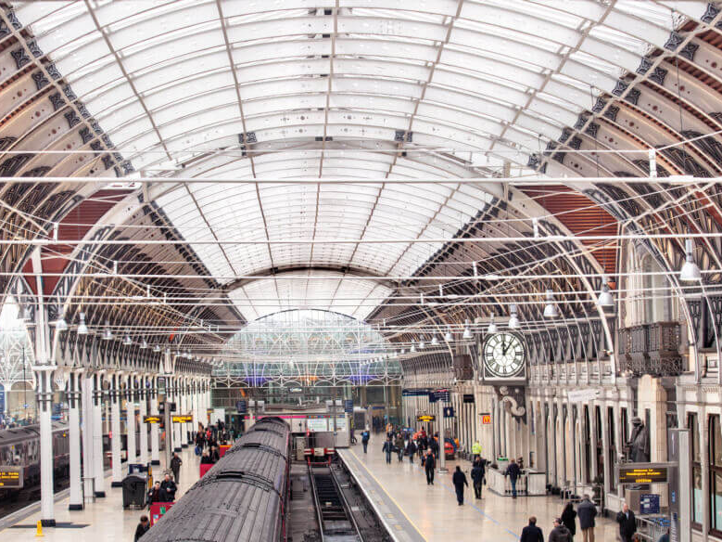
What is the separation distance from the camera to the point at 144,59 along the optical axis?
22921 millimetres

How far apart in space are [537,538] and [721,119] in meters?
10.3

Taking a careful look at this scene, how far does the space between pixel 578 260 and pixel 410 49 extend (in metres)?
12.3

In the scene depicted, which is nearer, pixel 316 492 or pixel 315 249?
pixel 316 492

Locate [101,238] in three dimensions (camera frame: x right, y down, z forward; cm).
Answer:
(-907, -115, 3226)

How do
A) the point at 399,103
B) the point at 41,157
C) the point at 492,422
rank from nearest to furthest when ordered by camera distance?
1. the point at 41,157
2. the point at 399,103
3. the point at 492,422

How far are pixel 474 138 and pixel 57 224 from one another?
1299cm

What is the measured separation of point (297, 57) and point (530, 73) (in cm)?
611

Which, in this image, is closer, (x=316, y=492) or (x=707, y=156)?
(x=707, y=156)

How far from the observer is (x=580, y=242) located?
32444 mm

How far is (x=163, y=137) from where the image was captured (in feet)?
93.9

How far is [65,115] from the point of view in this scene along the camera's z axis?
23.2m

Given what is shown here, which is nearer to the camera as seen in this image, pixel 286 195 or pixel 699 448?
pixel 699 448

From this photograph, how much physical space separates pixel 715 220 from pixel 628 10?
7.14m

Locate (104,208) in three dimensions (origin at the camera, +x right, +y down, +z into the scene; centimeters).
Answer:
(-877, -214, 3153)

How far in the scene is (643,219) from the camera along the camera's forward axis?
2748 cm

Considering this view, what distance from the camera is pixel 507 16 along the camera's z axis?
21.2 m

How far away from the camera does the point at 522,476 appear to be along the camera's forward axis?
39267mm

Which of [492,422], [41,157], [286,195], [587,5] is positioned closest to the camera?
[587,5]

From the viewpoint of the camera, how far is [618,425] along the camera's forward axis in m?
32.3

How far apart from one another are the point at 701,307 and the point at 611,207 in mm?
4145

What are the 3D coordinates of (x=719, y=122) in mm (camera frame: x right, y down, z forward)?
(7636, -3169, 20034)

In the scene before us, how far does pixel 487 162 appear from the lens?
101 ft
